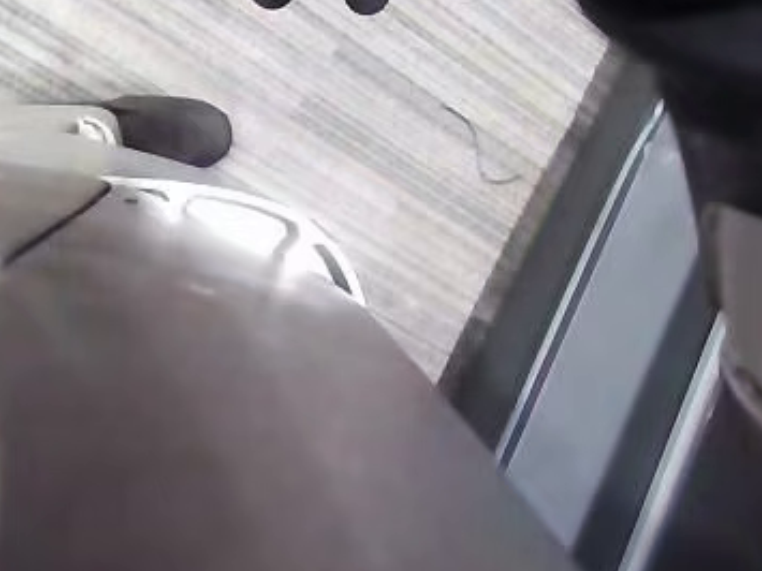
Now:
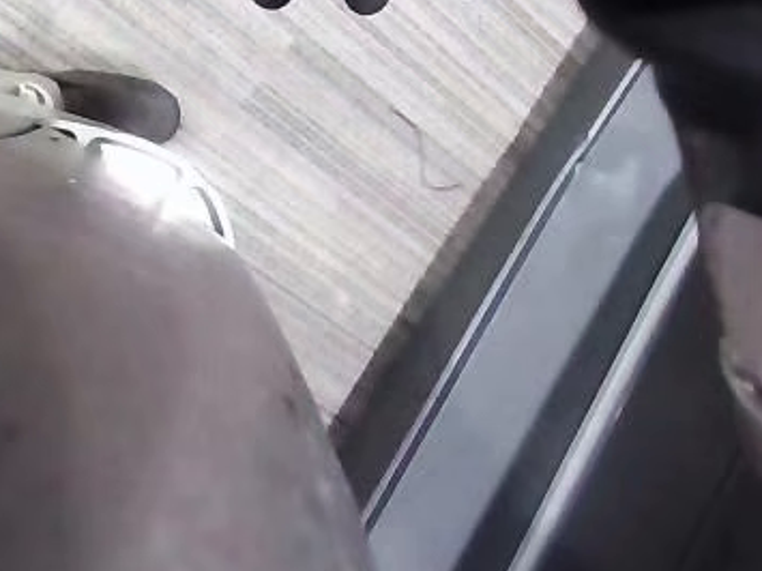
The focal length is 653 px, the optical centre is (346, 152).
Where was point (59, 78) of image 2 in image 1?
[111, 106]
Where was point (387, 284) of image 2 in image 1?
[455, 285]
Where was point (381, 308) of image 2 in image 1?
[451, 310]
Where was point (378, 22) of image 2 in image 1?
[421, 19]
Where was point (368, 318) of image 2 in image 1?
[439, 322]
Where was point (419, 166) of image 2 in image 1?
[476, 161]
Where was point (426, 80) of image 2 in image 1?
[474, 73]
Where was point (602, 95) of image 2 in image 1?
hidden
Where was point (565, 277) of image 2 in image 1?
[646, 262]
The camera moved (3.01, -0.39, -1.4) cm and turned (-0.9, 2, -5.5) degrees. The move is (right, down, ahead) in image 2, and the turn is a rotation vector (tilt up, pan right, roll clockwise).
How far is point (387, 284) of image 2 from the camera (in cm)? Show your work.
Match in image 1: (455, 285)
Lens distortion: small
Without the rotation = (455, 285) rotated by (0.9, -2, 5.5) degrees = (419, 282)
Parallax in x = 419 - 387 = 32 px
Pixels from centre = 419 - 346 = 73 px
Depth = (focal length * move right - pixels from centre * move ahead) / parallax = (653 * 3.01 - 73 * (-1.4)) / 32 = (1965.53 - (-102.2)) / 32 = 2067.73 / 32 = 64.6 cm
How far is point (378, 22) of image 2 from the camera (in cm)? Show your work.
Match in image 1: (421, 19)
Lens distortion: small
Without the rotation = (421, 19) rotated by (0.9, -2, 5.5) degrees = (411, 16)
Parallax in x = 411 - 378 = 33 px
Pixels from centre = 411 - 346 = 65 px
Depth = (focal length * move right - pixels from centre * move ahead) / parallax = (653 * 3.01 - 65 * (-1.4)) / 33 = (1965.53 - (-91)) / 33 = 2056.53 / 33 = 62.3 cm
